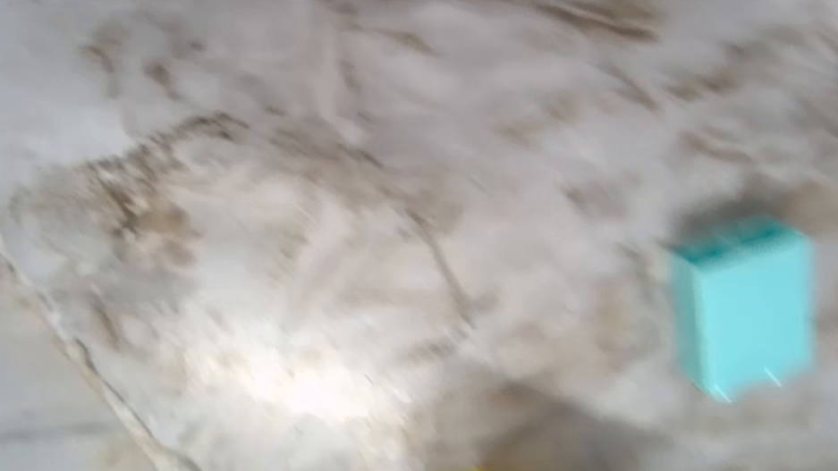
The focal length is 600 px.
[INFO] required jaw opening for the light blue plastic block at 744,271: 3.8cm.
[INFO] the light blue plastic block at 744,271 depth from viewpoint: 16.6cm.
